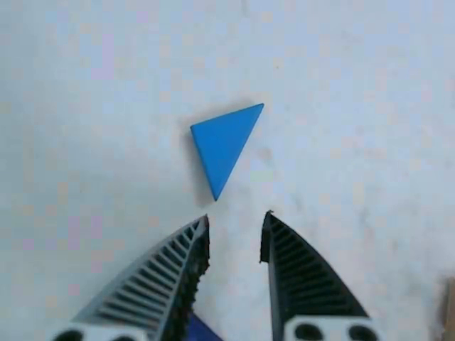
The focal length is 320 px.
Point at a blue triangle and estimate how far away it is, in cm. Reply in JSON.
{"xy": [224, 145], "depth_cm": 13.3}
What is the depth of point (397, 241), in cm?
14.7
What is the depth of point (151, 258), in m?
0.10
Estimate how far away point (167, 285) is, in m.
0.09
